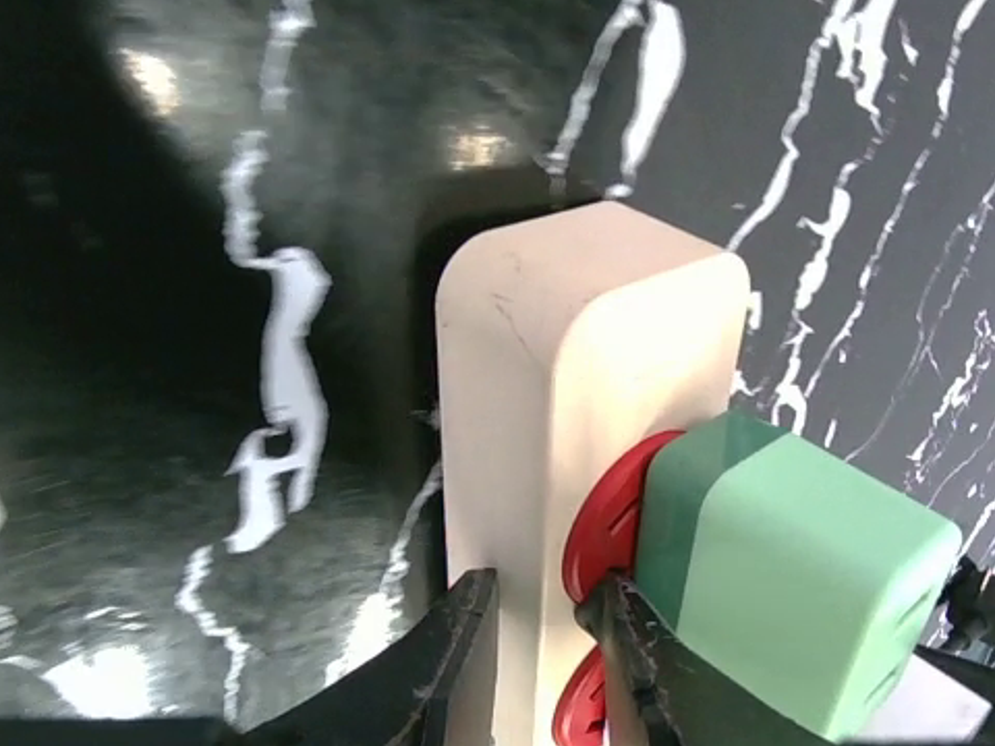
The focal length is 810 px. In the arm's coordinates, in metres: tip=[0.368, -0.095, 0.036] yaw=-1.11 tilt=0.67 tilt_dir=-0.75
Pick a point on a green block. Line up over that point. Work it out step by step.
Green block: at (797, 570)
Spot straight below the gripper: (548, 589)
Offset right in the image: about 0.017 m
Offset up in the image: about 0.024 m
Image right, in the arm's axes = (cos(yaw), sin(yaw)) = (cos(-1.11), sin(-1.11)) = (0.445, -0.896)
Image up, in the arm's axes = (-sin(yaw), cos(yaw)) = (0.896, 0.445)
Move = offset right * image right + offset up * image up = 0.017 * (0.445, -0.896) + 0.024 * (0.896, 0.445) = (0.029, -0.005) m
New position = tip + move = (0.368, -0.095) + (0.029, -0.005) = (0.397, -0.100) m
Distance to move = sqrt(0.029^2 + (-0.005)^2) = 0.029 m
Lined up already (within 0.02 m)? 0.029 >= 0.02, so no
